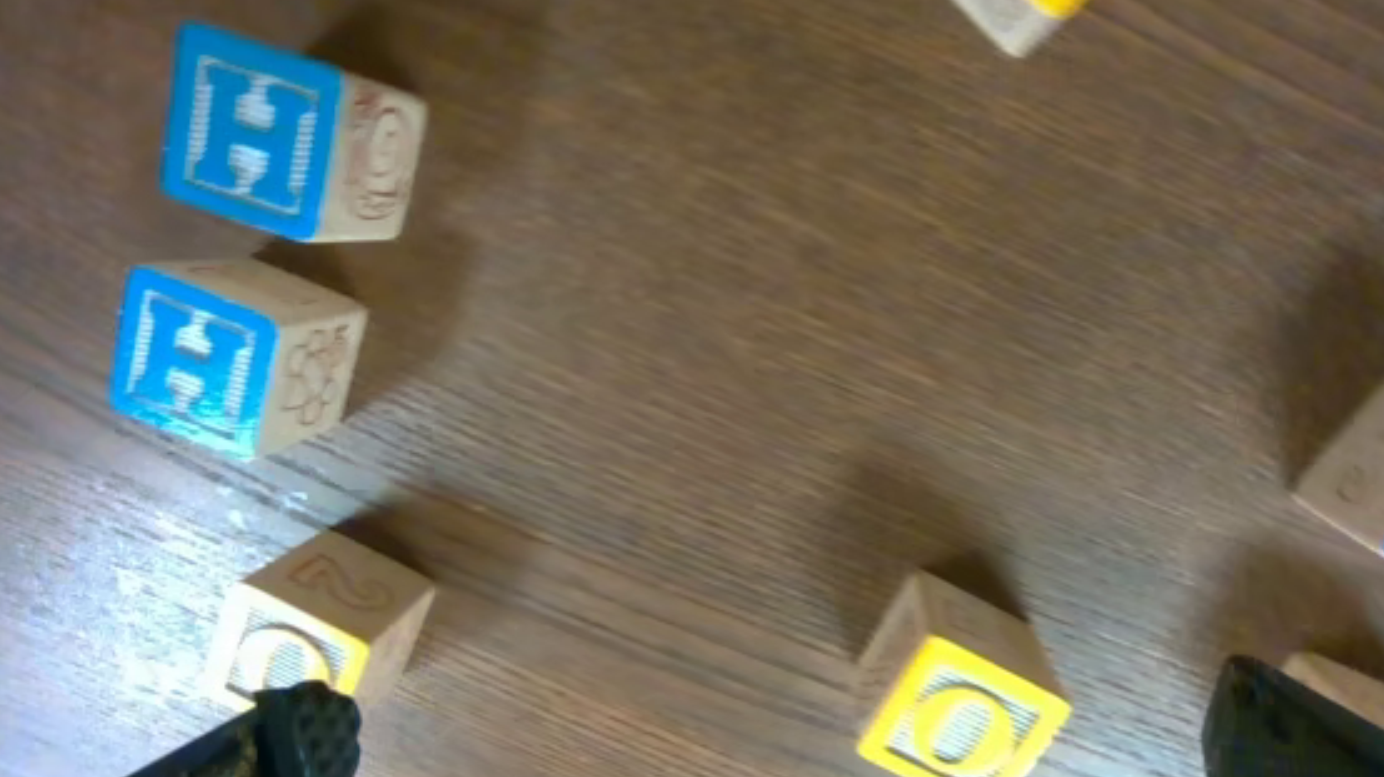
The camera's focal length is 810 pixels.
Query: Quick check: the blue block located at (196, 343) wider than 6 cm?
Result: No
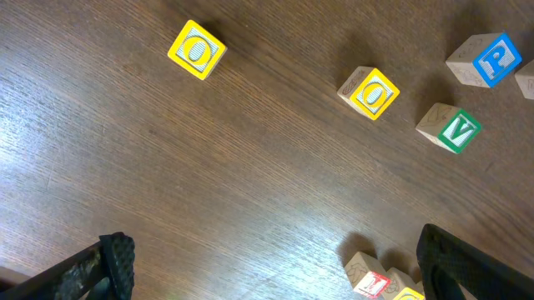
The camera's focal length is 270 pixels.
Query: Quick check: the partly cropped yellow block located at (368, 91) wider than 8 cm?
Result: No
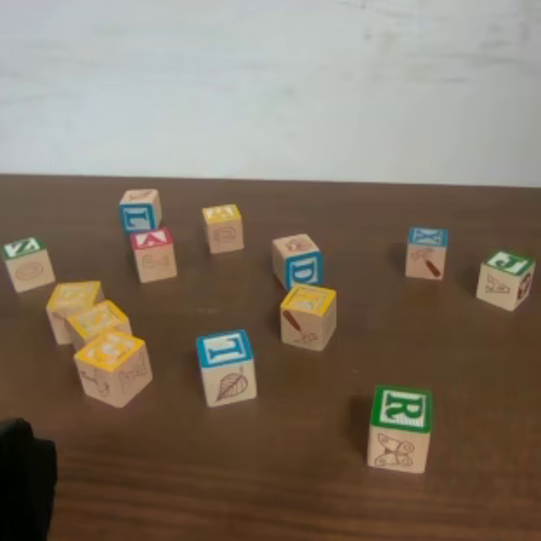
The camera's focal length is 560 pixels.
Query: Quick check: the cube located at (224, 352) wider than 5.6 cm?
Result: No
